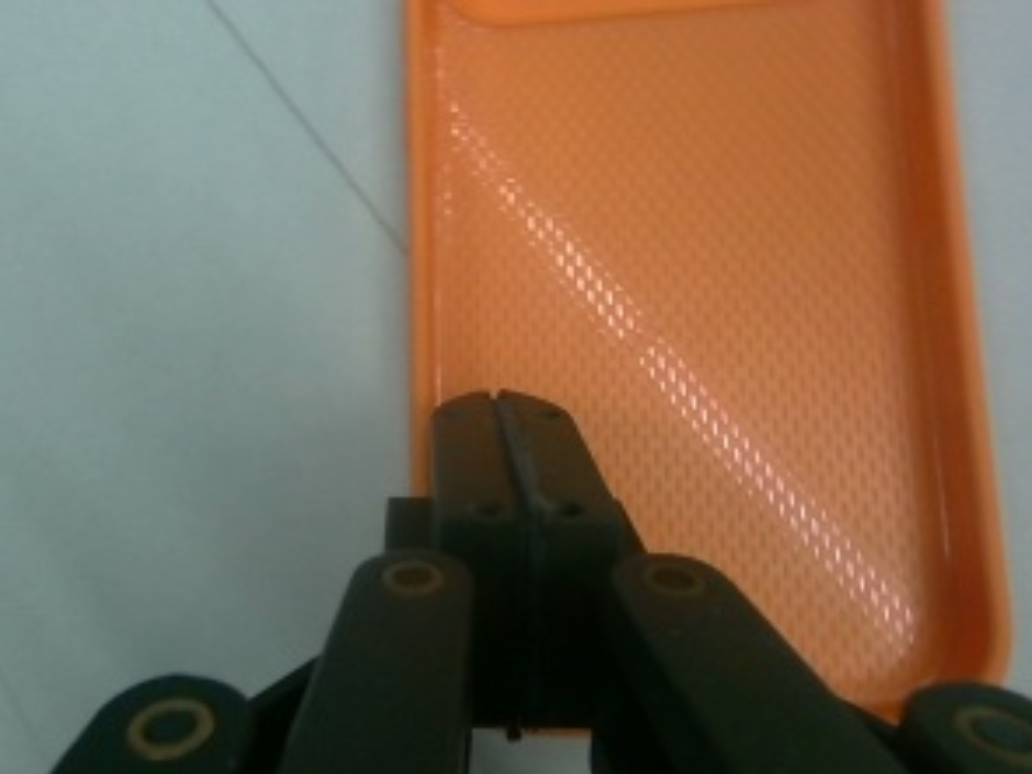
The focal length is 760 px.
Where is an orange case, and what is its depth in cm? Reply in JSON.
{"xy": [690, 243], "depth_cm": 11.1}
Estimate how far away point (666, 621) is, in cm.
6.5
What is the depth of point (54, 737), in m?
0.118
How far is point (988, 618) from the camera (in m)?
0.101
